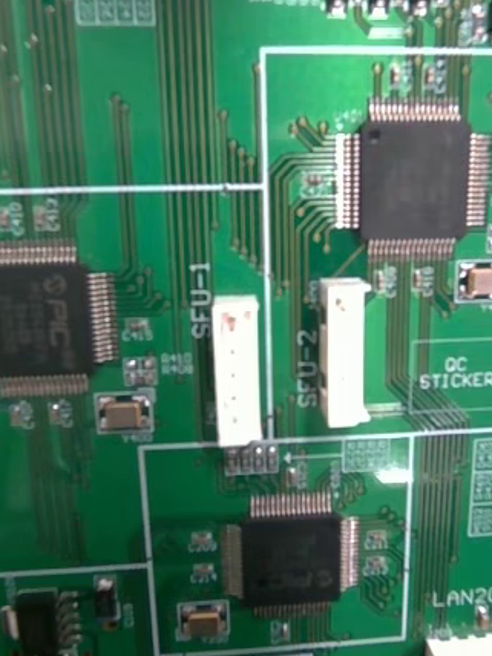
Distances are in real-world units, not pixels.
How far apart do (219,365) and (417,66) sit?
0.031 meters

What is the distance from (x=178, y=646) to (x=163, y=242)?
0.041 m

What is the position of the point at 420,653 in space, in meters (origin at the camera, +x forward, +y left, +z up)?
(0.063, -0.019, -0.035)

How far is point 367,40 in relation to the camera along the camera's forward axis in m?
0.051

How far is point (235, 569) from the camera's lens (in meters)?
0.060

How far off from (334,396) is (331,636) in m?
0.029

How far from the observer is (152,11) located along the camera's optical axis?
5.0 cm

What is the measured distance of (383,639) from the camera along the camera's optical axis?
0.205ft

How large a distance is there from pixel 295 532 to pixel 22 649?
0.099ft

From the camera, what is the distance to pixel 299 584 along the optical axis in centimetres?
6.0

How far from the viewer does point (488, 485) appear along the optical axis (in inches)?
2.33

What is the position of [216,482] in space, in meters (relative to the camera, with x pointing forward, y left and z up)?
(0.058, 0.003, -0.015)

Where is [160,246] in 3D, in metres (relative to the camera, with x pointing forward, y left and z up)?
(0.053, 0.007, 0.007)

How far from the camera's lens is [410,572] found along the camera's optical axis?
0.061 m

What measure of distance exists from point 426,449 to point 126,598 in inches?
1.32

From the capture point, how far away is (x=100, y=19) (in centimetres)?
5.0

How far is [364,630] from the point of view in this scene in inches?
2.44
